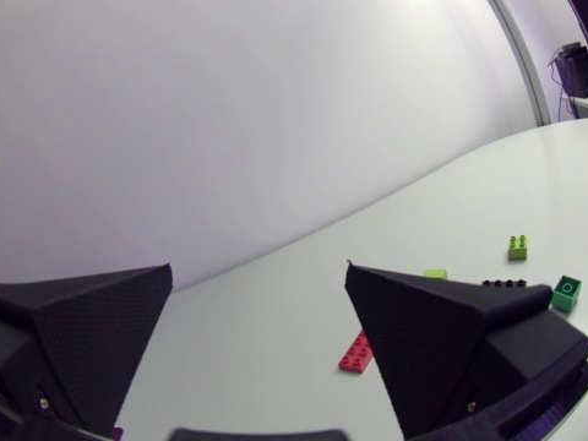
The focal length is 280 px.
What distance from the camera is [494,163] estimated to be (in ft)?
2.096

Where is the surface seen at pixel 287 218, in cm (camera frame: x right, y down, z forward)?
(-1.9, -0.5, 80.6)

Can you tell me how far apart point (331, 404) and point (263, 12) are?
0.930m

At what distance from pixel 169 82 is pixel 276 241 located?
1.842 ft

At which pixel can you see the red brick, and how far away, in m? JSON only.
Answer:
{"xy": [354, 350], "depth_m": 0.301}

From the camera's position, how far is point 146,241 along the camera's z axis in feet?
2.439

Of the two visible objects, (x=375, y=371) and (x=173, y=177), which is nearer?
(x=375, y=371)

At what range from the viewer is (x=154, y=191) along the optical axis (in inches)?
28.32

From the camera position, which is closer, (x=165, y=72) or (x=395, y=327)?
(x=395, y=327)

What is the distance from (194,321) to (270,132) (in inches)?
20.82

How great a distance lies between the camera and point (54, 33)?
0.511 metres

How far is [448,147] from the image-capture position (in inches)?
34.11

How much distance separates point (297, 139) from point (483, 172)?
54.6 centimetres

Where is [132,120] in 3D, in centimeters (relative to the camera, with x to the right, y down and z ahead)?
(-45.6, -28.3, 66.3)

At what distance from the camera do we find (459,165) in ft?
2.531

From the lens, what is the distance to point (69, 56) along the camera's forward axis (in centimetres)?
55.6

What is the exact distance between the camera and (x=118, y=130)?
2.162 feet

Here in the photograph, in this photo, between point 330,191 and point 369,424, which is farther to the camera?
point 330,191
